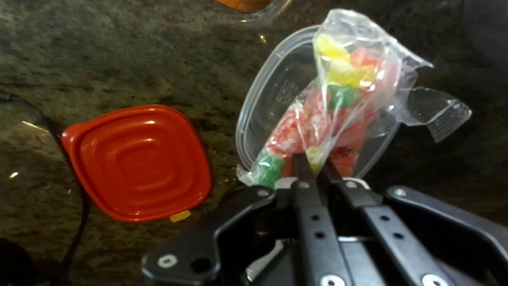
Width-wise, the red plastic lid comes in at 16 cm.
